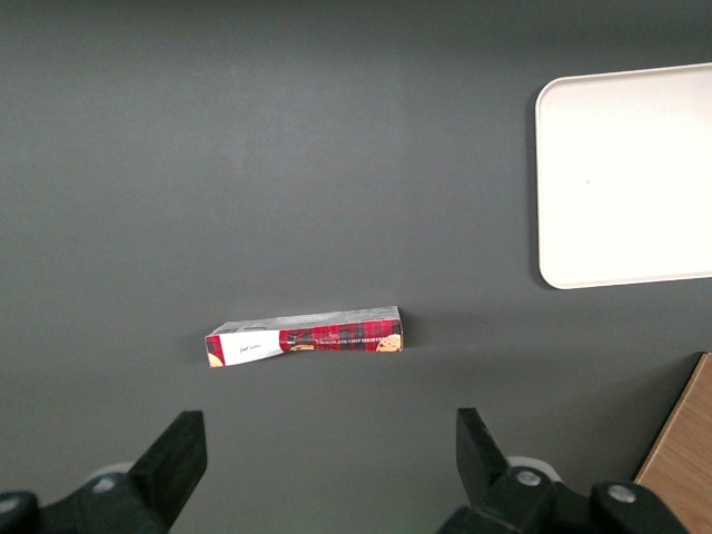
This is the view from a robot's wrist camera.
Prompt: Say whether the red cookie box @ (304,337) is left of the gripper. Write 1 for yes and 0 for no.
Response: 1

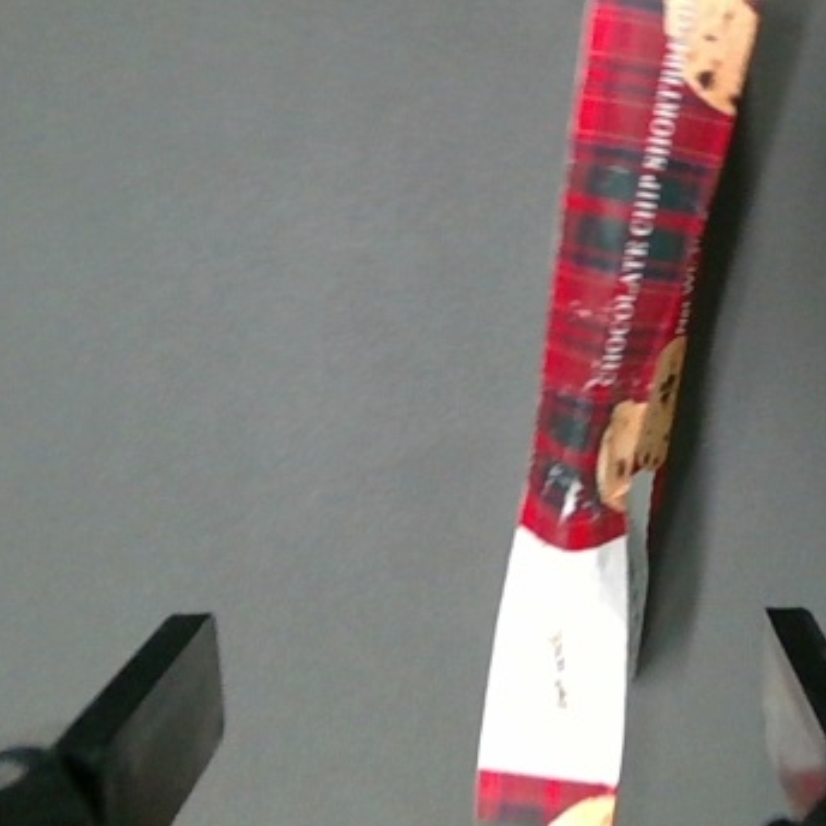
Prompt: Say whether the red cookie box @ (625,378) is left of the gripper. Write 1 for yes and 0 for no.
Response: 0

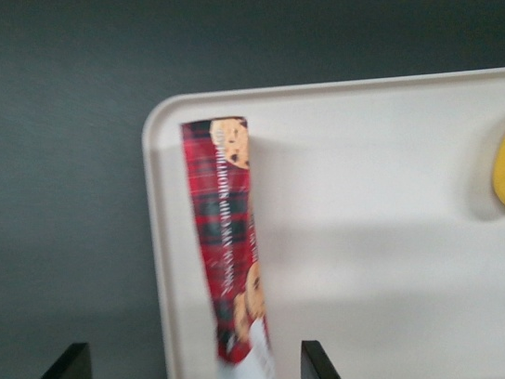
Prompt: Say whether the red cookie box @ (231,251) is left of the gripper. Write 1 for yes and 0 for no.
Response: 0

